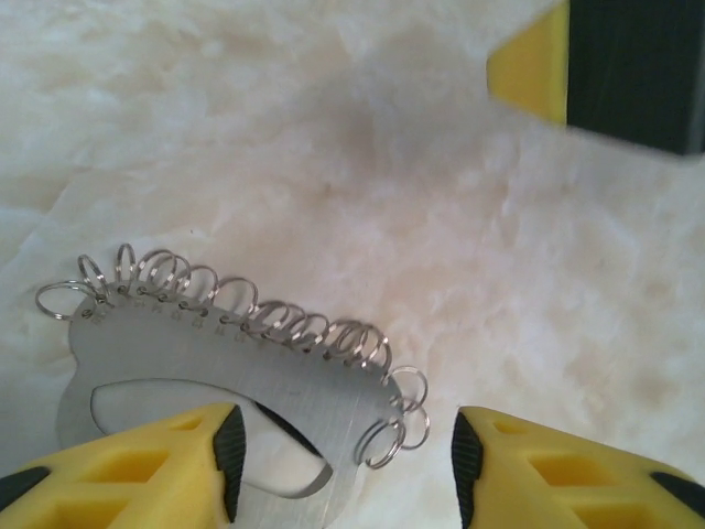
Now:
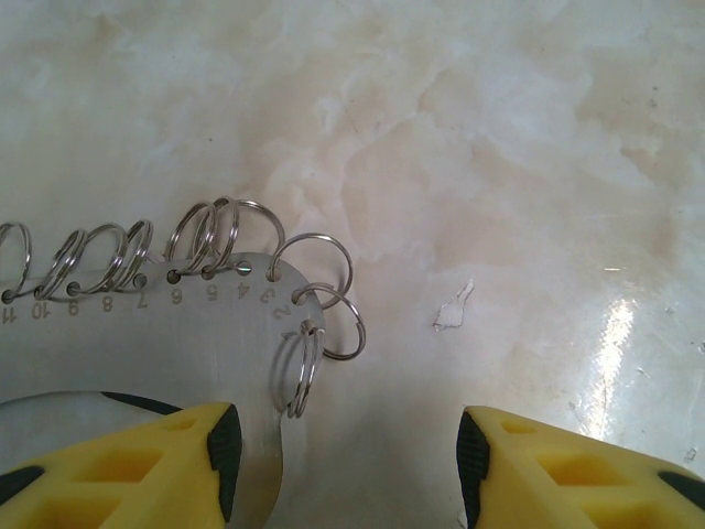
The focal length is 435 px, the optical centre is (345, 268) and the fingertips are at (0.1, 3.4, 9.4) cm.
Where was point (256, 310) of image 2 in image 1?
[366, 397]
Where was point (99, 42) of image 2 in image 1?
[322, 196]
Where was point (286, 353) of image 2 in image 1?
[375, 430]
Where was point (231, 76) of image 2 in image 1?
[389, 254]
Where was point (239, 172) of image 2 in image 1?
[376, 311]
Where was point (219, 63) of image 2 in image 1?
[385, 244]
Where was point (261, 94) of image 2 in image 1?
[402, 272]
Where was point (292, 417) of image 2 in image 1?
[368, 467]
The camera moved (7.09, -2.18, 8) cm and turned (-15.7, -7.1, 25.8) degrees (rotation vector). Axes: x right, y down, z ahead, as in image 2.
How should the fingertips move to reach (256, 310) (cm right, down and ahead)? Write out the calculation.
Match in image 1: (366, 397)
Lens distortion: small
Without the rotation = (366, 397) rotated by (15.7, 7.1, -25.8) degrees = (445, 246)
Shift in x = 445 - 256 = 189 px
Pixels from centre = 445 - 345 = 100 px
Depth = (focal length * move right - pixels from centre * move ahead) / shift = (435 * 7.09 - 100 * 8) / 189 = (3084.15 - 800) / 189 = 2284.15 / 189 = 12.1 cm
Right of the camera = (x - centre x) * depth / focal length = (256 - 345) * 12.1 / 435 = -2.5 cm
Down from the camera = (y - centre y) * depth / focal length = (310 - 268) * 12.1 / 435 = 1.2 cm
Offset = (right, down, depth) - fingertips = (-2.5, 1.2, 12.1) - (0.1, 3.4, 9.4) = (-2.6, -2.2, 2.7) cm
If I closed now, would that point be between the fingertips? no
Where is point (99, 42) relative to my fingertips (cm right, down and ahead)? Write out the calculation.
Match in image 1: (322, 196)
Lens distortion: small
Without the rotation = (322, 196) rotated by (15.7, 7.1, -25.8) degrees = (315, 76)
Shift in x = 315 - 99 = 216 px
Pixels from centre = 315 - 345 = -30 px
Depth = (focal length * move right - pixels from centre * move ahead) / shift = (435 * 7.09 - (-30) * 8) / 216 = (3084.15 - (-240)) / 216 = 3324.15 / 216 = 15.4 cm
Right of the camera = (x - centre x) * depth / focal length = (99 - 345) * 15.4 / 435 = -8.7 cm
Down from the camera = (y - centre y) * depth / focal length = (42 - 268) * 15.4 / 435 = -8.0 cm
Offset = (right, down, depth) - fingertips = (-8.7, -8.0, 15.4) - (0.1, 3.4, 9.4) = (-8.8, -11.4, 6.0) cm
If I closed now, would that point be between the fingertips? no
